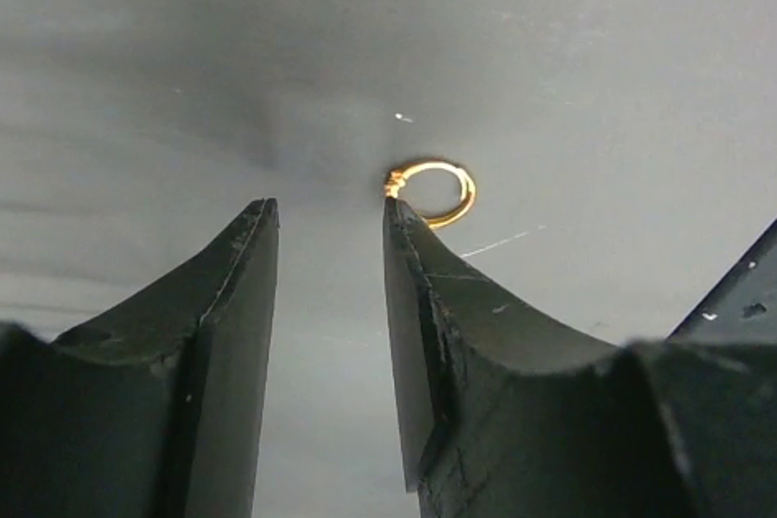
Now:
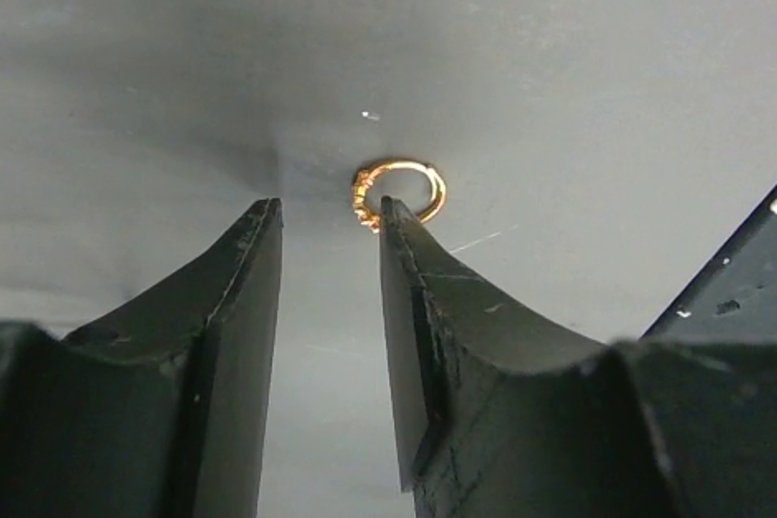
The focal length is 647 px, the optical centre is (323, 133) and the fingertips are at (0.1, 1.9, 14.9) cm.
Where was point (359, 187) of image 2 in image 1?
[391, 186]
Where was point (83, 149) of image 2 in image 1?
[129, 144]
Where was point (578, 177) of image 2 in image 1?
[605, 180]
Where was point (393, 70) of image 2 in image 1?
[424, 74]
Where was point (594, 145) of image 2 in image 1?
[621, 149]
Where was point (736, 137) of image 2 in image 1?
[762, 143]
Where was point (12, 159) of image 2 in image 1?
[63, 153]
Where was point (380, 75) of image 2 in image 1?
[411, 78]
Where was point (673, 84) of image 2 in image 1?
[699, 91]
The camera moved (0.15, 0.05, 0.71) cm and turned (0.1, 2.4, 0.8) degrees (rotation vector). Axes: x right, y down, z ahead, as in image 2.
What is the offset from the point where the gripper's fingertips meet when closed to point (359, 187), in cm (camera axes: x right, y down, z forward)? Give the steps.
Match in image 1: (391, 186)
Lens distortion: small
Corrected for the turn = (391, 186) rotated by (-0.1, -2.4, -0.8) degrees = (364, 186)
Shift in x = 364 − 359 = 5 px, too small to triangulate
Depth ≈ 15.3 cm
Right of the camera = (x − centre x) × depth ÷ focal length = (359 − 323) × 15.3 ÷ 647 = 0.9 cm
Down from the camera = (y − centre y) × depth ÷ focal length = (187 − 133) × 15.3 ÷ 647 = 1.3 cm
Offset = (right, down, depth) − fingertips = (0.9, 1.3, 15.3) − (0.1, 1.9, 14.9) = (0.8, -0.6, 0.4) cm
Is that point where the fingertips would close? maybe
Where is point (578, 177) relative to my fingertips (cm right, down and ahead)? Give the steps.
Match in image 1: (605, 180)
Lens distortion: small
Corrected for the turn = (605, 180) rotated by (-0.1, -2.4, -0.8) degrees = (574, 177)
Shift in x = 574 − 578 = -4 px, too small to triangulate
Depth ≈ 15.4 cm
Right of the camera = (x − centre x) × depth ÷ focal length = (578 − 323) × 15.4 ÷ 647 = 6.1 cm
Down from the camera = (y − centre y) × depth ÷ focal length = (177 − 133) × 15.4 ÷ 647 = 1.0 cm
Offset = (right, down, depth) − fingertips = (6.1, 1.0, 15.4) − (0.1, 1.9, 14.9) = (6.0, -0.9, 0.5) cm
Is that point where the fingertips would close? no
